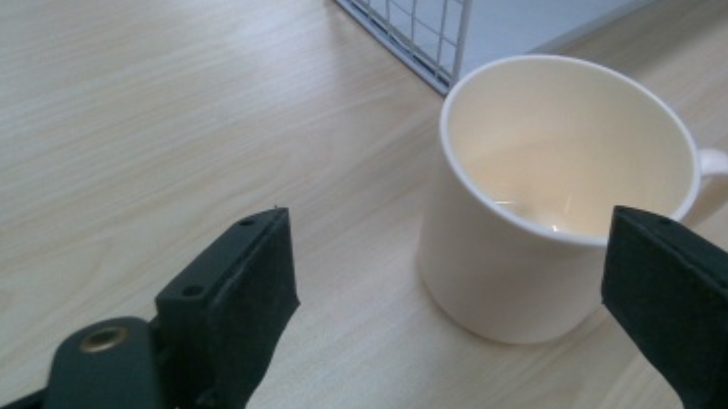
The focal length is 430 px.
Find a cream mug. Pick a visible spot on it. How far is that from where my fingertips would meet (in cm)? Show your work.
Where the fingertips would meet: pixel (444, 234), depth ≈ 11.4 cm
Cream mug: pixel (568, 145), depth ≈ 17.9 cm
Ahead = object depth − fingertip depth = 17.9 − 11.4 = 6.5 cm
Right of the fingertips ≈ 5.8 cm
Down from the fingertips ≈ -3.3 cm
Distance = √(ahead² + right² + down²) = √(6.5² + 5.8² + (-3.3)²) = 9.3 cm
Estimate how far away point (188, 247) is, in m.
0.206
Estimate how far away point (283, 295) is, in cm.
9.3
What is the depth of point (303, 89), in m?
0.274
